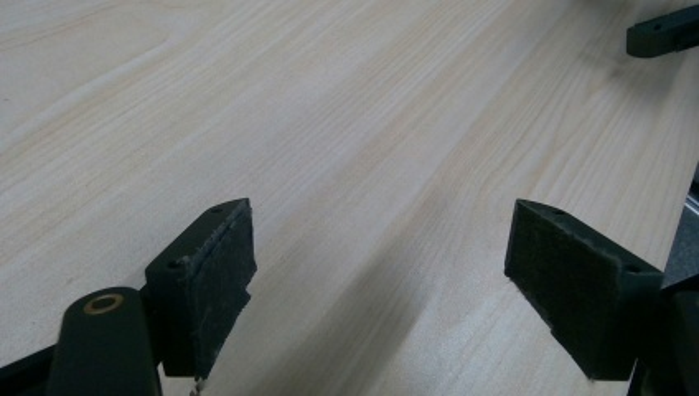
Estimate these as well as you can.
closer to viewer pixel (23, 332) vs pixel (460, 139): Pixel (23, 332)
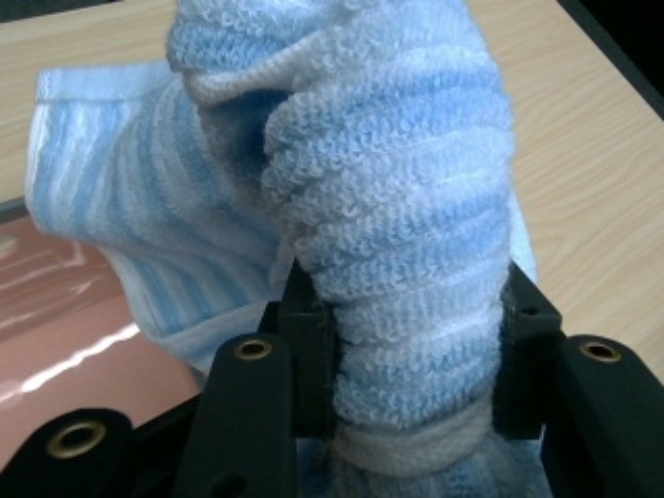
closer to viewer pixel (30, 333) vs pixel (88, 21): Pixel (30, 333)
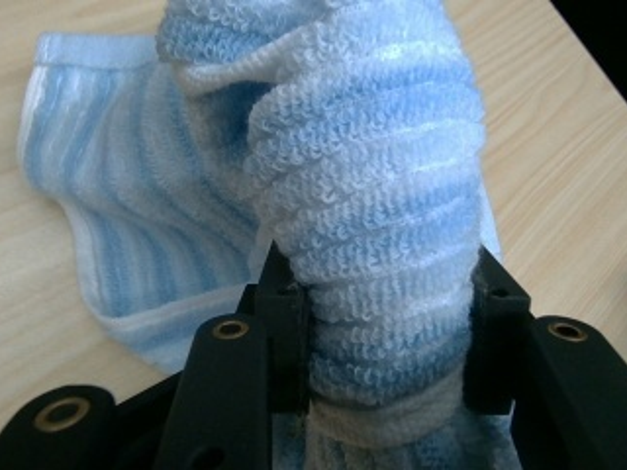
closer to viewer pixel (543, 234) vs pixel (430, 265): Pixel (430, 265)
